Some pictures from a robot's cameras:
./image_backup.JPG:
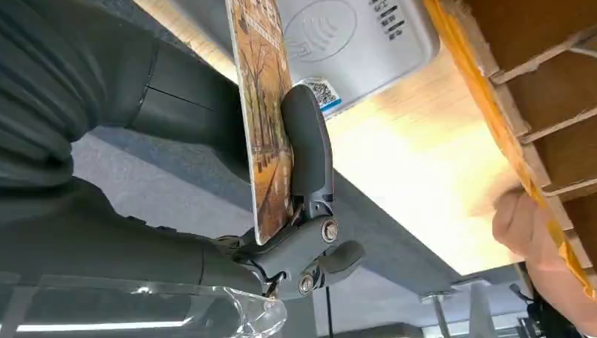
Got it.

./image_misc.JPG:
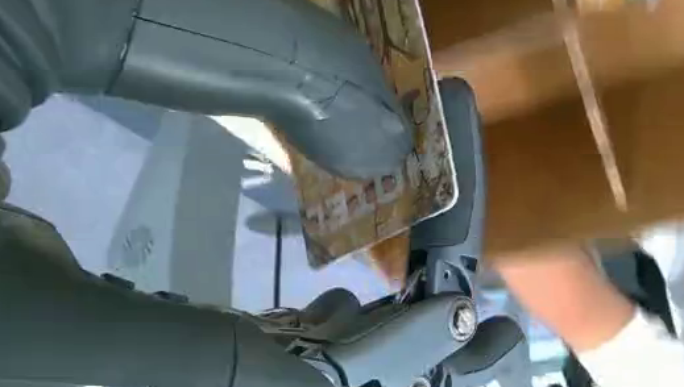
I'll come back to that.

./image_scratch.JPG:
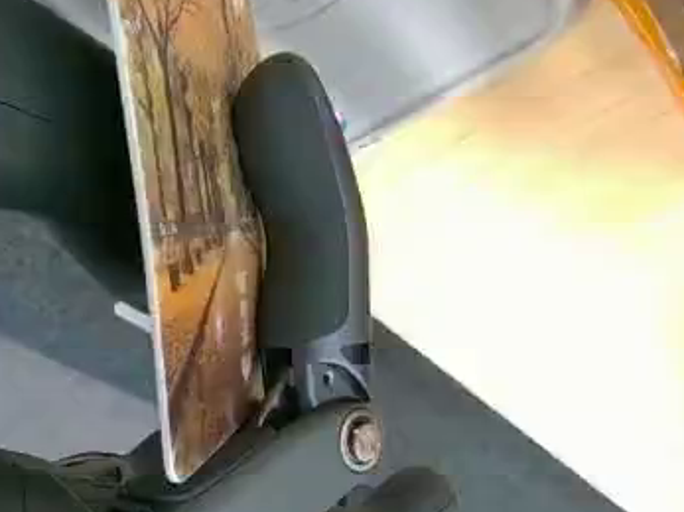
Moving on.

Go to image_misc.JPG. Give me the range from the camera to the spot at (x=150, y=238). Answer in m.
1.314

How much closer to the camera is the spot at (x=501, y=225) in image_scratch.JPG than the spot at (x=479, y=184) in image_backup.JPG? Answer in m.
0.048

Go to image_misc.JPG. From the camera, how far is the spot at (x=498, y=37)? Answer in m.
0.155

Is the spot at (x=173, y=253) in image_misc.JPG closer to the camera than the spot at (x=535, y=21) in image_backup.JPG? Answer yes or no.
No

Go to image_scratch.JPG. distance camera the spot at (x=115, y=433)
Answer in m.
2.048

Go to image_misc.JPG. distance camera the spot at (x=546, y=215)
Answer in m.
0.204

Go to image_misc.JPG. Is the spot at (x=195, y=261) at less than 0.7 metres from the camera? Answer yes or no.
No

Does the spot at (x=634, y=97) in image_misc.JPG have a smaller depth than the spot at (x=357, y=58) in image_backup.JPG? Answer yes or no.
No

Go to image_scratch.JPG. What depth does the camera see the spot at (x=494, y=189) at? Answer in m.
0.247

